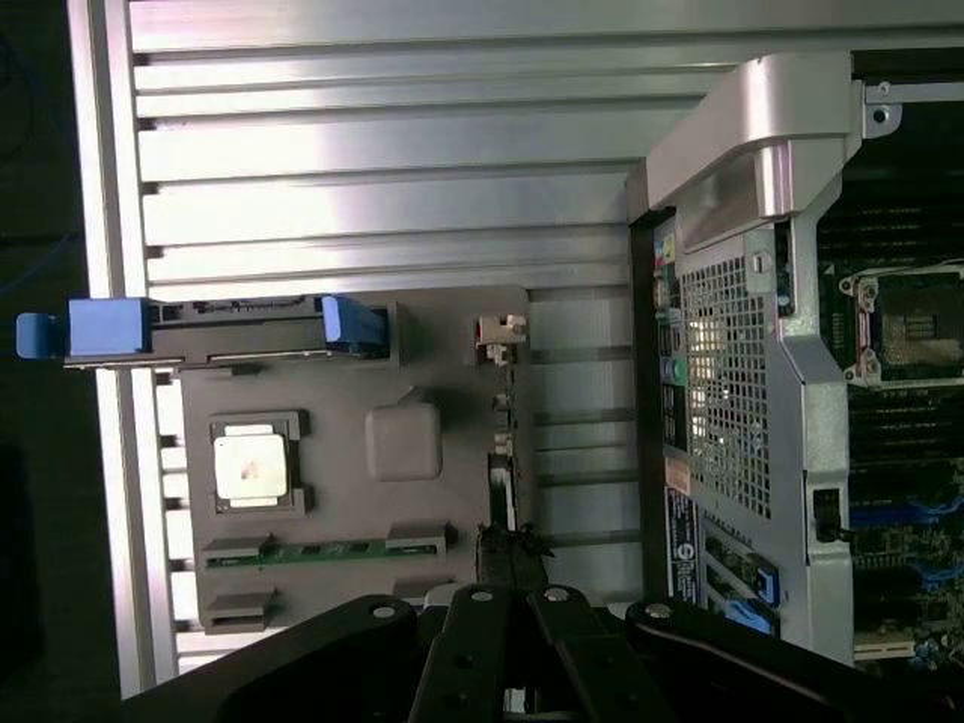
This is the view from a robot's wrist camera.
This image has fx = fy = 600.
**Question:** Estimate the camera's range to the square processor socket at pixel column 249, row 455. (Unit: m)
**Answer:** ~0.355 m.

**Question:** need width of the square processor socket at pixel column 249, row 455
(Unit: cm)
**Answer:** ~4.2 cm.

